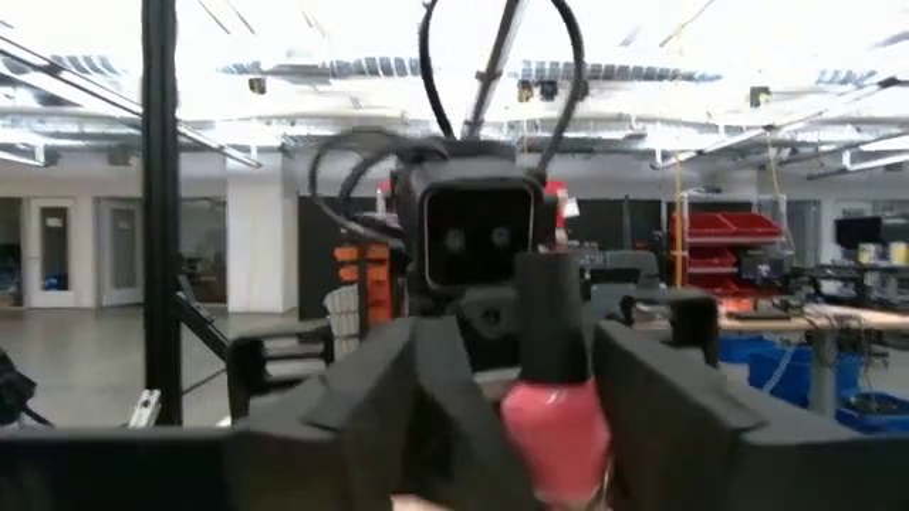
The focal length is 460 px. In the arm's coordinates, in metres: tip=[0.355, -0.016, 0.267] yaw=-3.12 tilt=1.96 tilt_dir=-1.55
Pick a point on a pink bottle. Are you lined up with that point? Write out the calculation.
Pink bottle: pixel (557, 427)
Going straight down, the gripper lands at: (501, 430)
Gap right in the image ≈ 0.011 m
Gap up in the image ≈ -0.008 m
Image right, in the arm's axes = (cos(yaw), sin(yaw)) = (cos(-3.12), sin(-3.12)) = (-1.000, -0.022)
Image up, in the arm's axes = (-sin(yaw), cos(yaw)) = (0.022, -1.000)
Move = gap right × image right + gap up × image up = 0.011 × (-1.000, -0.022) + (-0.008) × (0.022, -1.000) = (-0.011, 0.008) m
Target = tip + move = (0.355, -0.016) + (-0.011, 0.008) = (0.344, -0.008) m
Length of the move = √((-0.011)² + 0.008²) = 0.014 m
Lined up (within 0.02 m)? 0.014 < 0.02, so yes
